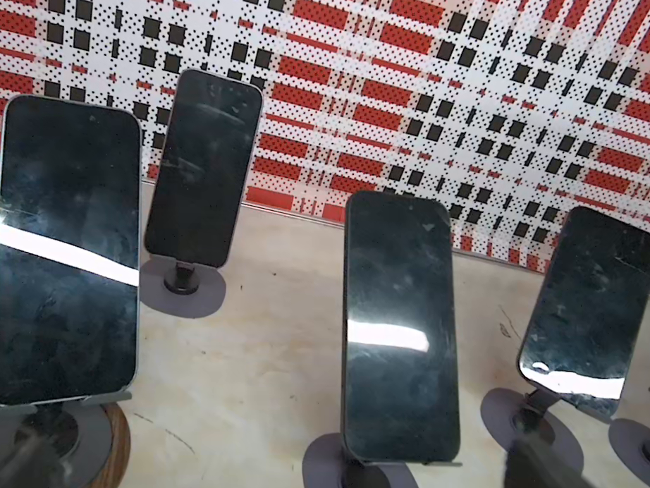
**Question:** If we cropped this photo down to only its right half, would the black phone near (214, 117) still be in it?
A: yes
B: no
**Answer:** B

**Question:** Splitting the image down the middle and listing items per half, on which half's list, right or left, does the phone stand near (82, 431) appear?
A: right
B: left
**Answer:** B

**Question:** If the robot shifts sideways to the camera's right, does it go away from or toward the black phone?
A: away from
B: toward
**Answer:** A

